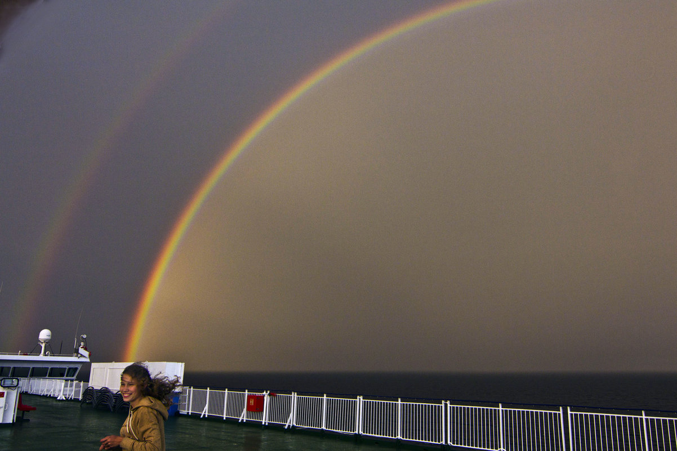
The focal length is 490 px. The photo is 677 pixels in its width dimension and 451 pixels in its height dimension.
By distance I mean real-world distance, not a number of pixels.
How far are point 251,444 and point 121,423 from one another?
19.8 ft

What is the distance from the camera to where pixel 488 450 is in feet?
35.7

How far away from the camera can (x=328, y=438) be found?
1420 centimetres

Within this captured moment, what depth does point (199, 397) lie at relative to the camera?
19.5m

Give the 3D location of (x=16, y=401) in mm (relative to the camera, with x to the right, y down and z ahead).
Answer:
(-10319, 5633, 15859)

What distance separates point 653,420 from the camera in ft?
212

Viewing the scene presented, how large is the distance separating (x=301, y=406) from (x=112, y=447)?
12.7 m

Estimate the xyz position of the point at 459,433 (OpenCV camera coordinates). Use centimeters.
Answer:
(255, 438, 1041)

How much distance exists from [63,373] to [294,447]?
26.5m

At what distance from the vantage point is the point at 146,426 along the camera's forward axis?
3.29 metres

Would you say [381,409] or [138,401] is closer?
[138,401]

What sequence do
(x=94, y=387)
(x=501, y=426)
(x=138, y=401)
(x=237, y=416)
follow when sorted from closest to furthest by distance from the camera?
(x=138, y=401)
(x=501, y=426)
(x=237, y=416)
(x=94, y=387)

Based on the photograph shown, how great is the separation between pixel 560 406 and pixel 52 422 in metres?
15.6

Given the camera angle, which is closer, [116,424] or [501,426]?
[501,426]

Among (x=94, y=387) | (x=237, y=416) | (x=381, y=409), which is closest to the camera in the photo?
(x=381, y=409)

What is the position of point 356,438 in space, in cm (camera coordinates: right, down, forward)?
(49, 591, 1373)

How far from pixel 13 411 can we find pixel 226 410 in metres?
6.81

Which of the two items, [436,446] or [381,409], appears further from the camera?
[381,409]

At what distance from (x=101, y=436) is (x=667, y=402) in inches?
3614

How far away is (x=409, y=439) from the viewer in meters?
12.7

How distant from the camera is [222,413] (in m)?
19.7

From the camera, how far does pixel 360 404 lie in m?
13.7

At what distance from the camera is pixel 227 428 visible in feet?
52.0
